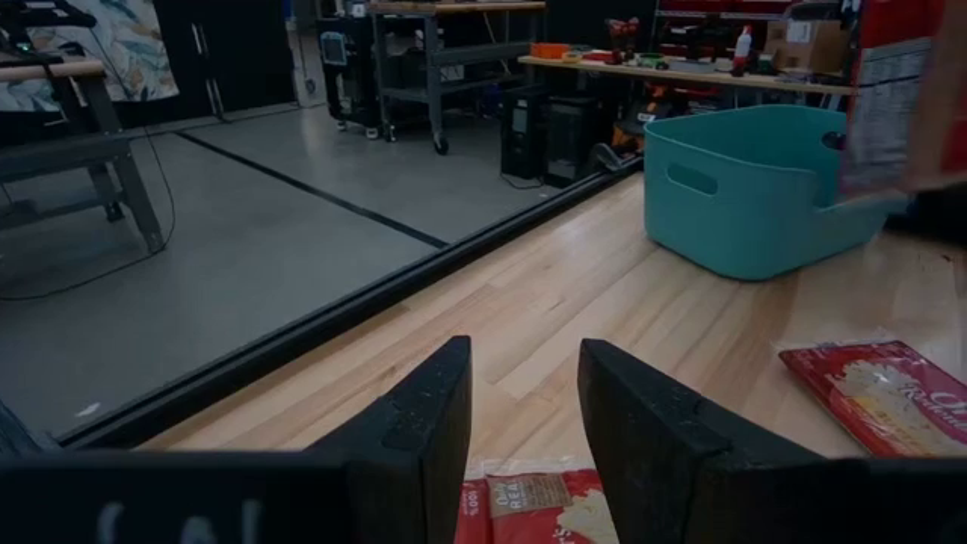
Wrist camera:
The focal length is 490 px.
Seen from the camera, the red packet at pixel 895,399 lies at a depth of 31.0cm.
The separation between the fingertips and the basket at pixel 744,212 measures 39.4cm.
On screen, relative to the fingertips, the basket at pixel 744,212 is higher.
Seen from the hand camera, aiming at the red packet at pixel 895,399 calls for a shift down.
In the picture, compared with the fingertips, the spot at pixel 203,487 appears lower.
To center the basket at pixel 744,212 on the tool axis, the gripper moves 21.6cm to the right and 3.8cm down.
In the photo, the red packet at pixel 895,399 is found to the right of the gripper.
